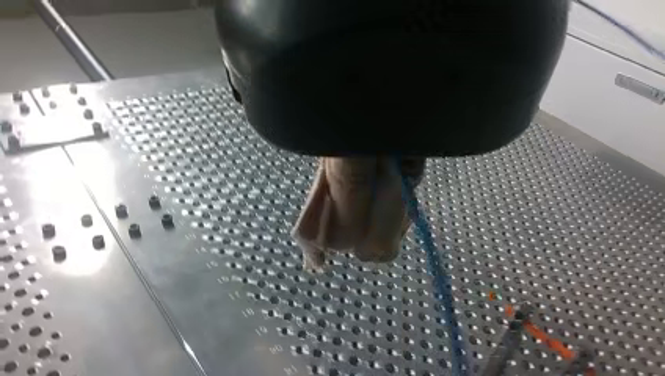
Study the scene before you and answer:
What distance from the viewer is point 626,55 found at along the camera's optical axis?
111.7cm

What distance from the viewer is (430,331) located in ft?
1.308

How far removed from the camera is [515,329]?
0.208 meters

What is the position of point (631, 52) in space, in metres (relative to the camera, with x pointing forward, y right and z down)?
(1.110, 0.682, -0.351)

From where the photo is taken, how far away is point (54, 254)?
388 millimetres

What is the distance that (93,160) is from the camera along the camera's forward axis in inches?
19.42

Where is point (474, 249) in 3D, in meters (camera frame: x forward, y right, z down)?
(0.495, 0.142, 0.049)

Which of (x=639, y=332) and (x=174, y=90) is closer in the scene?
(x=639, y=332)

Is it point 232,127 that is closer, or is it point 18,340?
point 18,340

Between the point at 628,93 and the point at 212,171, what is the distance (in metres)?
1.046

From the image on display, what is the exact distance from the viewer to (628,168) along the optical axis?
2.373 ft

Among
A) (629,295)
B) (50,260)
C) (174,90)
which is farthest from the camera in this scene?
(174,90)

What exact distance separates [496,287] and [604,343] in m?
0.101

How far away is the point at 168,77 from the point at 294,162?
0.812 ft

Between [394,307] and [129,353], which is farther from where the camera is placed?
[394,307]

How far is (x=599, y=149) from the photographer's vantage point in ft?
2.494

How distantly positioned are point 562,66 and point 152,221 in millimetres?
1146

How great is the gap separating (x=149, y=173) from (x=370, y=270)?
0.817ft

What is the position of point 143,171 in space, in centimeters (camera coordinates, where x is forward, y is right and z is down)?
(49.5, -20.1, -3.3)

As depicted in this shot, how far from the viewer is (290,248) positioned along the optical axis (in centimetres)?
44.6

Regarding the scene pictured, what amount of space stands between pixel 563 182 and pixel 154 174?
519 mm

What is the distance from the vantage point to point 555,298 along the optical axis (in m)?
0.459

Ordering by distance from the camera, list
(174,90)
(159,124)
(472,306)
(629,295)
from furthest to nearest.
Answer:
(174,90)
(159,124)
(629,295)
(472,306)
